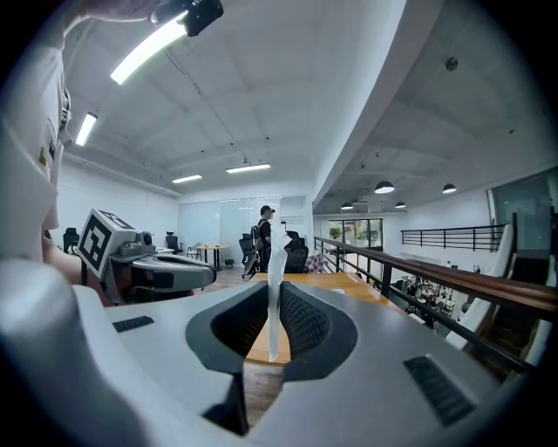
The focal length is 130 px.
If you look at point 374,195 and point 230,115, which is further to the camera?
point 374,195

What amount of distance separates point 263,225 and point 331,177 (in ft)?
5.027

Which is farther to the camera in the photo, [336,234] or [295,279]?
[336,234]

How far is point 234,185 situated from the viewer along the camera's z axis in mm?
4587

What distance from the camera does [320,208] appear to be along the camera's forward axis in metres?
6.333

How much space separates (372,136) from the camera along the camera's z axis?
2662 mm

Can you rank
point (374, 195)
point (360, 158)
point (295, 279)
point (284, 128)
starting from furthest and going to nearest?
point (374, 195), point (360, 158), point (284, 128), point (295, 279)

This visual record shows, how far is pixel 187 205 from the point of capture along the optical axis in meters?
4.815

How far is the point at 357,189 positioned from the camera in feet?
20.074

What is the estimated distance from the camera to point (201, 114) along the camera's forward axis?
221.8cm

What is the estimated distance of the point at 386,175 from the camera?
178.33 inches

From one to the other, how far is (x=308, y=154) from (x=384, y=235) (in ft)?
19.642

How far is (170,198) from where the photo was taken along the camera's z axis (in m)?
4.571

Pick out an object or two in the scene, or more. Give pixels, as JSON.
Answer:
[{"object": "slim white straw", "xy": [275, 266]}]

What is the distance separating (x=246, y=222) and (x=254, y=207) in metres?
0.571

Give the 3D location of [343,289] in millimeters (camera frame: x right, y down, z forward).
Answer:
(489, 510, 869)

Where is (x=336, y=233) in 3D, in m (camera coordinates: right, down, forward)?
(2.910, 0.602, 6.277)

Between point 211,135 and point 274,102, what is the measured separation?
1.911m
